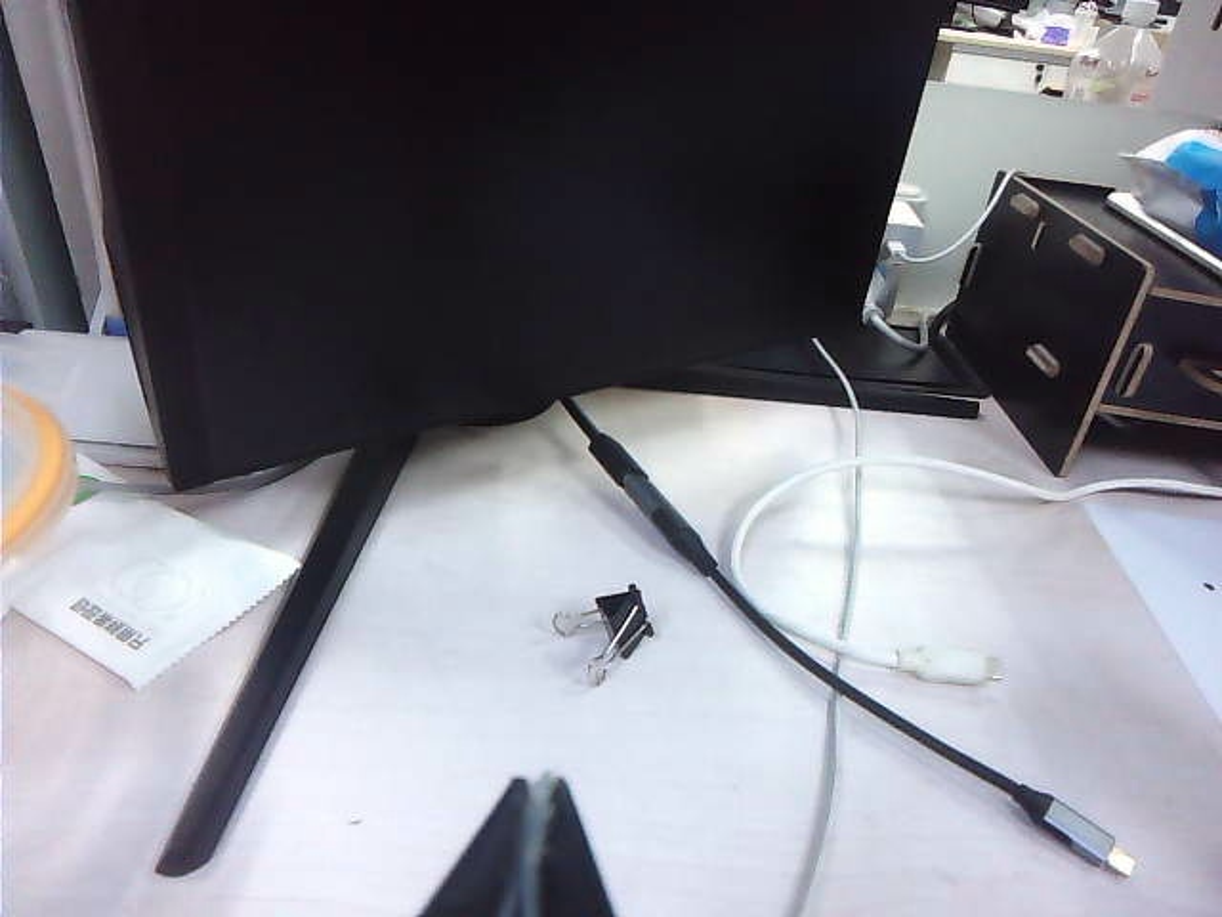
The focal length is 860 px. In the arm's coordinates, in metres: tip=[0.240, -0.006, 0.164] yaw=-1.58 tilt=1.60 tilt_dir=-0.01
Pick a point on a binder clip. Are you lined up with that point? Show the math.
Binder clip: pixel (621, 612)
Spot straight below the gripper: below the picture
Offset right in the picture ≈ 0.020 m
Offset up in the picture ≈ 0.184 m
Picture right, in the arm's axes = (cos(yaw), sin(yaw)) = (cos(-1.58), sin(-1.58)) = (-0.009, -1.000)
Picture up, in the arm's axes = (-sin(yaw), cos(yaw)) = (1.000, -0.009)
Move = offset right * picture right + offset up * picture up = 0.020 * (-0.009, -1.000) + 0.184 * (1.000, -0.009) = (0.184, -0.022) m
Goal = tip + move = (0.240, -0.006) + (0.184, -0.022) = (0.424, -0.028) m
Length of the move = sqrt(0.184^2 + (-0.022)^2) = 0.185 m
Lined up (within 0.02 m)? 0.185 >= 0.02, so no
